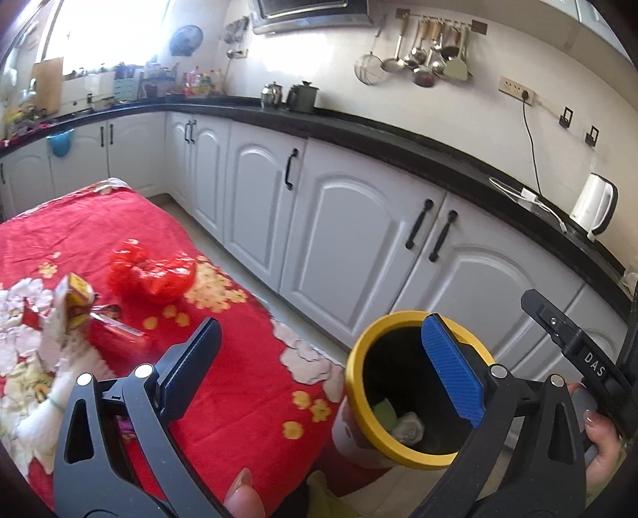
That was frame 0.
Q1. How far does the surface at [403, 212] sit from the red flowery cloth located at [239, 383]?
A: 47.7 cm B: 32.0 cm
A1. A

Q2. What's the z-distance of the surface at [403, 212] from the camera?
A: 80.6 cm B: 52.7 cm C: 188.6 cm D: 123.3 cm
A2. B

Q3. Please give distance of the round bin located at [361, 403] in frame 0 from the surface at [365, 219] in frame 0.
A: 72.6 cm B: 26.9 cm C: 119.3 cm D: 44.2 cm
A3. D

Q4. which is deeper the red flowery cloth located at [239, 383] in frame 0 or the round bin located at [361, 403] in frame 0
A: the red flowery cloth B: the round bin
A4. B

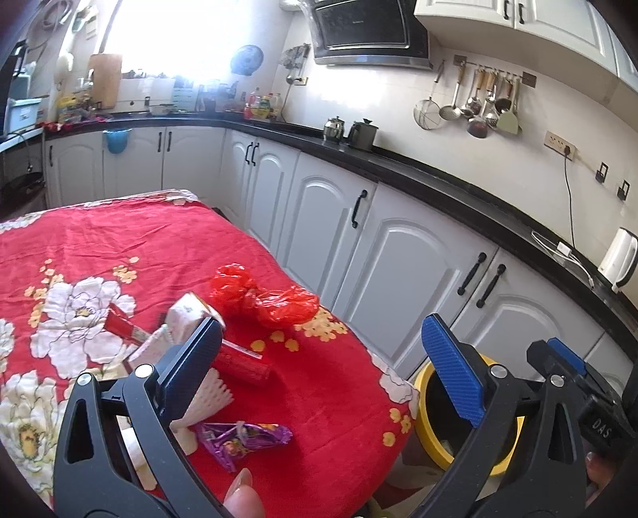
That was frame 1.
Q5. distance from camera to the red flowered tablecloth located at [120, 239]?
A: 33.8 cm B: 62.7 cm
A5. A

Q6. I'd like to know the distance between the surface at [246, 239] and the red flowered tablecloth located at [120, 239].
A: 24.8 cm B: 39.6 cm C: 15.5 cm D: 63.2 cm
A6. A

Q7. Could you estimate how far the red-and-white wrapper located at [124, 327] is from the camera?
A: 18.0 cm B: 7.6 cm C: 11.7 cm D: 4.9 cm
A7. A

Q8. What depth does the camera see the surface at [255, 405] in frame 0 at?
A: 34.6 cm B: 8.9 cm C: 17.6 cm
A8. C

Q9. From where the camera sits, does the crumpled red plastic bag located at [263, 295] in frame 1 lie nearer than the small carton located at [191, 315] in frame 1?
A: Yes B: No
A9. B

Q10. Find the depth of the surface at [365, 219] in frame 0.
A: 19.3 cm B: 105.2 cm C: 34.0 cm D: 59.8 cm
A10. D

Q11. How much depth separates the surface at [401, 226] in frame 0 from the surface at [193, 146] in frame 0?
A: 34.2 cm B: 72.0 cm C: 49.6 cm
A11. C

